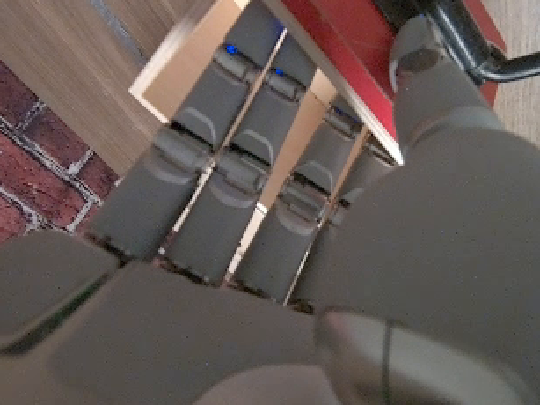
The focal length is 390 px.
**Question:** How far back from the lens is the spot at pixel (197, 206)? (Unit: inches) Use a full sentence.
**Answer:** The spot at pixel (197, 206) lies at roughly 4.3 in from the camera.

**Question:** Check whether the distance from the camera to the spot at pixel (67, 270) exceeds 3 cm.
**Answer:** Yep.

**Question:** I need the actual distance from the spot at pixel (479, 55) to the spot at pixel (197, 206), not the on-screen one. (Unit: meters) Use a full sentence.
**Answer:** As the crow flies, the spot at pixel (479, 55) to the spot at pixel (197, 206) is 0.103 m.

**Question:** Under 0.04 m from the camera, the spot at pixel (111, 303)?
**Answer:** Nope.

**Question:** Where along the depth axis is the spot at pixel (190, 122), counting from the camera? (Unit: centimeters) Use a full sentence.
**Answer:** The spot at pixel (190, 122) appears at a camera distance of 10.7 cm.

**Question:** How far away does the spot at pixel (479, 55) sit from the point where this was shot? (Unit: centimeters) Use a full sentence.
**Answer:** The spot at pixel (479, 55) appears at a camera distance of 12.6 cm.

